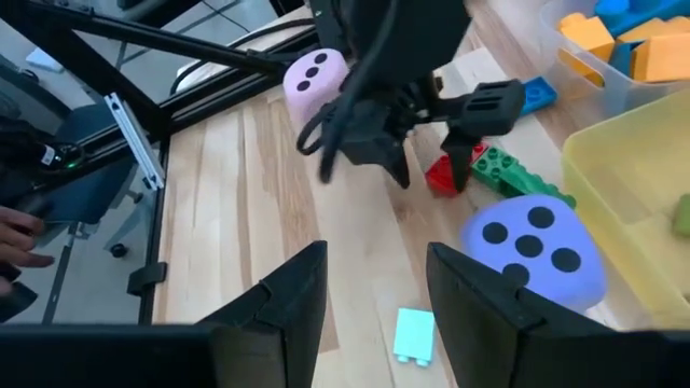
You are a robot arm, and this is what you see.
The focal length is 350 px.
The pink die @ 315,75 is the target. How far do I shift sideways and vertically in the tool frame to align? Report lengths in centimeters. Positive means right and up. [-4.7, 4.3]
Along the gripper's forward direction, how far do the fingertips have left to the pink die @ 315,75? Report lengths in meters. 0.330
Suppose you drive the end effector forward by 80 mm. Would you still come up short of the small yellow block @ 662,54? Yes.
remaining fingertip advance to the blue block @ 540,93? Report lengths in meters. 0.285
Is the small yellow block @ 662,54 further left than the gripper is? No.
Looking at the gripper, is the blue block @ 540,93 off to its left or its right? right
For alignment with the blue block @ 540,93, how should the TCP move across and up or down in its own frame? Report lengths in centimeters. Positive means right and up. [19.3, 2.8]
